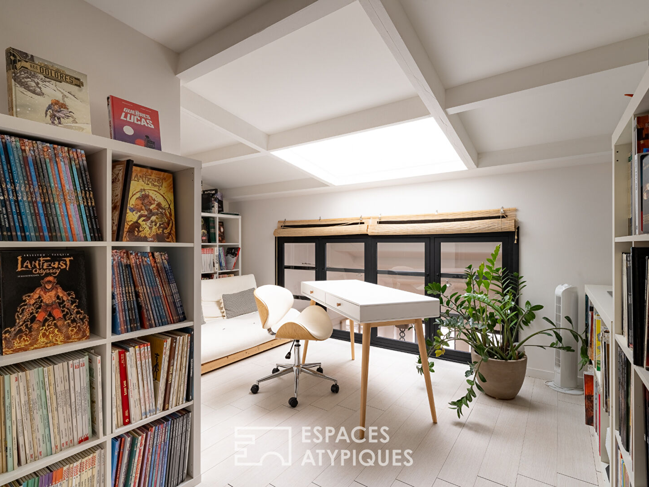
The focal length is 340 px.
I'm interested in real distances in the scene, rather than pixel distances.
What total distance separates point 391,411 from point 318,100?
7.49ft

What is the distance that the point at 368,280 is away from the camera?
167 inches

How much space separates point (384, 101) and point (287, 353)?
9.02 ft

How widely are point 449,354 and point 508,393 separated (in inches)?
38.2

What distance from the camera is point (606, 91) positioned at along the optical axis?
2.02 m

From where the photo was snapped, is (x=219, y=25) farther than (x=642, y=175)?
Yes

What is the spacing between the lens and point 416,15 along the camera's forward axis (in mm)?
1481

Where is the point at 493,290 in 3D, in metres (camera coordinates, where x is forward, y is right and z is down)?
(2.82, 1.39, 0.39)

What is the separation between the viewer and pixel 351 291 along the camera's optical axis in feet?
9.58

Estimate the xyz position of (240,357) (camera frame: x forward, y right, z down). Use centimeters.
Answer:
(362, -88, 121)

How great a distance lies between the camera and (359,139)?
3.06m

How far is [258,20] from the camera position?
1.49 meters

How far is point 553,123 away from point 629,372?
80.3 inches

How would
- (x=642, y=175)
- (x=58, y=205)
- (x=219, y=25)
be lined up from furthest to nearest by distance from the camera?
(x=219, y=25)
(x=58, y=205)
(x=642, y=175)

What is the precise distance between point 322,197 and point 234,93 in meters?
2.41

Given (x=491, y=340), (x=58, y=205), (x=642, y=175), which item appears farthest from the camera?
(x=491, y=340)

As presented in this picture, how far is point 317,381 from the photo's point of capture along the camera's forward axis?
3.12 m

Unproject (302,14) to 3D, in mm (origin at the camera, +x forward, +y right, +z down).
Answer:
(1370, -88, -917)

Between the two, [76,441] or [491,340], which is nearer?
[76,441]

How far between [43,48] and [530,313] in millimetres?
3431

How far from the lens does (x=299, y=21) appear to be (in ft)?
4.64

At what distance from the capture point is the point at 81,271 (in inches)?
50.6
